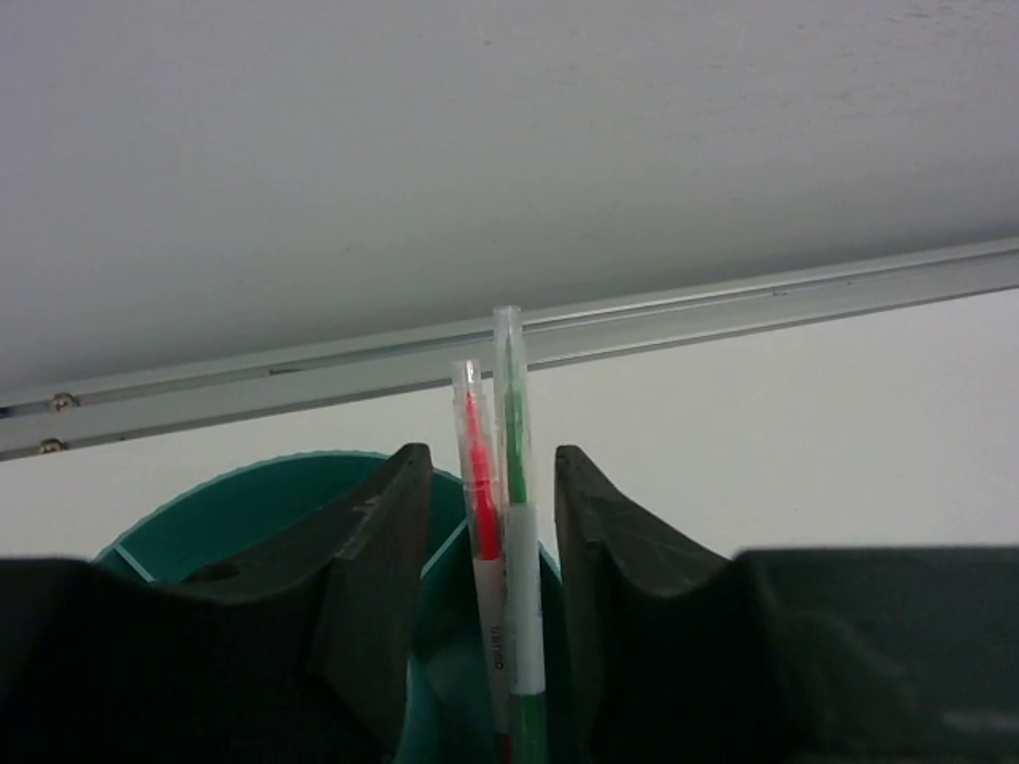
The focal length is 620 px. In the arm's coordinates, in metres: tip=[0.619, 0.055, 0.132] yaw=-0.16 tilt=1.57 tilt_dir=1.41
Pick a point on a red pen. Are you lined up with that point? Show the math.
Red pen: pixel (472, 420)
Where the gripper would land if it went straight down: (490, 474)
Offset right in the picture: about -0.005 m
Offset up in the picture: about 0.012 m
Picture right, in the arm's axes = (cos(yaw), sin(yaw)) = (cos(-0.16), sin(-0.16)) = (0.987, -0.159)
Picture up, in the arm's axes = (-sin(yaw), cos(yaw)) = (0.159, 0.987)
Move = offset right * picture right + offset up * picture up = -0.005 * (0.987, -0.159) + 0.012 * (0.159, 0.987) = (-0.003, 0.013) m
Target = tip + move = (0.619, 0.055) + (-0.003, 0.013) = (0.616, 0.068) m
Distance to move = sqrt((-0.003)^2 + 0.013^2) = 0.013 m
Lined up (within 0.02 m)? 0.013 < 0.02, so yes
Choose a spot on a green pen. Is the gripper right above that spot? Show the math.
Green pen: pixel (529, 736)
Where the gripper would land if it went straight down: (490, 474)
Offset right in the picture: about 0.010 m
Offset up in the picture: about -0.053 m
Picture right, in the arm's axes = (cos(yaw), sin(yaw)) = (cos(-0.16), sin(-0.16)) = (0.987, -0.159)
Picture up, in the arm's axes = (-sin(yaw), cos(yaw)) = (0.159, 0.987)
Move = offset right * picture right + offset up * picture up = 0.010 * (0.987, -0.159) + (-0.053) * (0.159, 0.987) = (0.001, -0.054) m
Target = tip + move = (0.619, 0.055) + (0.001, -0.054) = (0.620, 0.001) m
Distance to move = sqrt(0.001^2 + (-0.054)^2) = 0.054 m
Lined up (within 0.02 m)? 0.054 >= 0.02, so no
